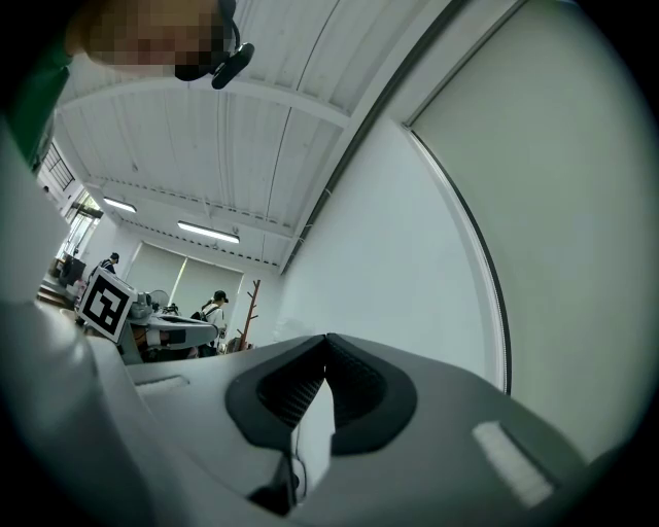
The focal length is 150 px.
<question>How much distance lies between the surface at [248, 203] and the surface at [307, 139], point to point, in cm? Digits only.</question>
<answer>133</answer>
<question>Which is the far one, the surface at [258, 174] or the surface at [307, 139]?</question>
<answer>surface at [258, 174]</answer>
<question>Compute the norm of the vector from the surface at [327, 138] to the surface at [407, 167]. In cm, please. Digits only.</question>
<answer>107</answer>
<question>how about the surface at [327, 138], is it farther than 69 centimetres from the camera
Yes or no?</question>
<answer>yes</answer>
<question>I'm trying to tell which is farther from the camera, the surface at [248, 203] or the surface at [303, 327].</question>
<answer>surface at [248, 203]</answer>
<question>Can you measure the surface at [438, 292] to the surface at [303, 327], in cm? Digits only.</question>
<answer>99</answer>
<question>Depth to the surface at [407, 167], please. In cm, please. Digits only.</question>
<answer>58</answer>
